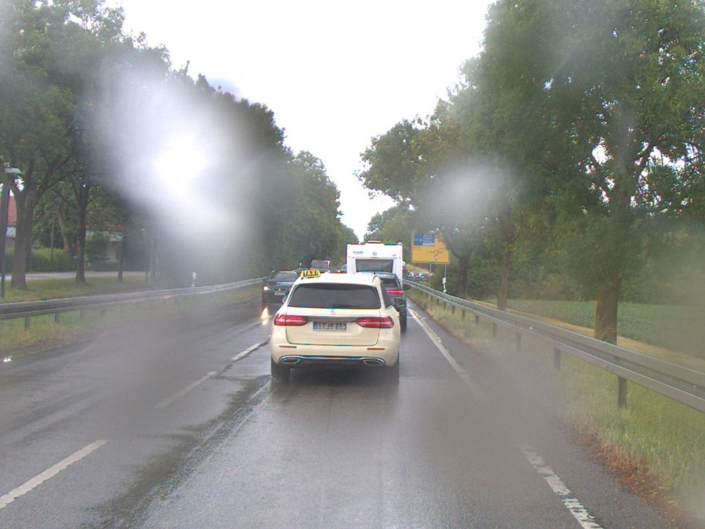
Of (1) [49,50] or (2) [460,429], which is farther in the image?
(1) [49,50]

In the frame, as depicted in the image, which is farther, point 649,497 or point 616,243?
point 616,243

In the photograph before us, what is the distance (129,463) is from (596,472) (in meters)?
3.63

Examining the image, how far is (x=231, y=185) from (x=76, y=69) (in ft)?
41.3

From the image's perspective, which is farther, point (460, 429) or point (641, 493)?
point (460, 429)

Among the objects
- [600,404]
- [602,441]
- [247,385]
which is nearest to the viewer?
[602,441]

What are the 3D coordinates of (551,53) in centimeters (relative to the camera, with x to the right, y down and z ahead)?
(422, -426, 2017)

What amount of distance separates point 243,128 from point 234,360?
3722 cm

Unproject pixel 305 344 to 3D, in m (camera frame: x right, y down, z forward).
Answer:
(-0.62, 1.01, 12.81)

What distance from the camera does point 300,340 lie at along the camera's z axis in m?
12.8

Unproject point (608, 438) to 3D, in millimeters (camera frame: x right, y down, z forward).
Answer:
(2289, 1486, 8488)

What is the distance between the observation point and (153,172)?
44991mm

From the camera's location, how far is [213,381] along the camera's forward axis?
525 inches

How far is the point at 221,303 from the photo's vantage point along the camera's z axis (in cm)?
4236

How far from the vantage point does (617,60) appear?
1935 cm

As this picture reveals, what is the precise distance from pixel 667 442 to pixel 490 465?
4.70ft

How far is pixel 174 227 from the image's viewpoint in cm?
5167

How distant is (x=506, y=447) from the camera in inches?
330

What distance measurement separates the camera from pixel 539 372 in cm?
1380

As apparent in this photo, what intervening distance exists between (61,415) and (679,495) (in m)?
6.39

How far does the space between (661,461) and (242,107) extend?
57860 mm

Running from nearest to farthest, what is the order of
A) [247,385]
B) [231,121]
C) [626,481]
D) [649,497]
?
[649,497], [626,481], [247,385], [231,121]

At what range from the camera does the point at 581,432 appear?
8.94m
